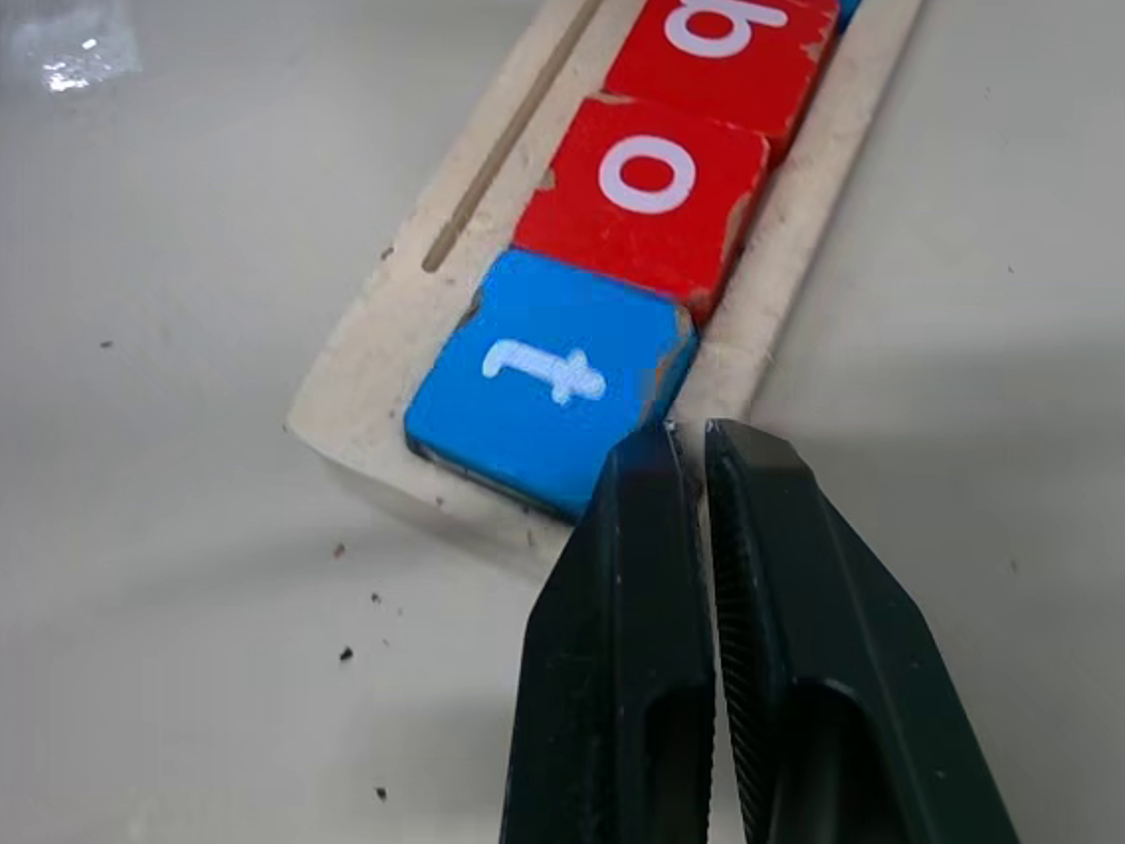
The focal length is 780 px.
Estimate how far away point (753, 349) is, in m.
0.113
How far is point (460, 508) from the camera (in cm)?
11.0
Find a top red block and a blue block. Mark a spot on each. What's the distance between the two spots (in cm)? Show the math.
Top red block: at (727, 46), depth ≈ 12.5 cm
Blue block: at (569, 357), depth ≈ 10.7 cm
Difference across the image ≈ 5.6 cm
Depth difference = 12.5 − 10.7 = 1.8 cm
Total distance = √(difference across the image² + depth difference²) = √(5.6² + 1.8²) = 5.9 cm
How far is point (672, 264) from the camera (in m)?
0.111
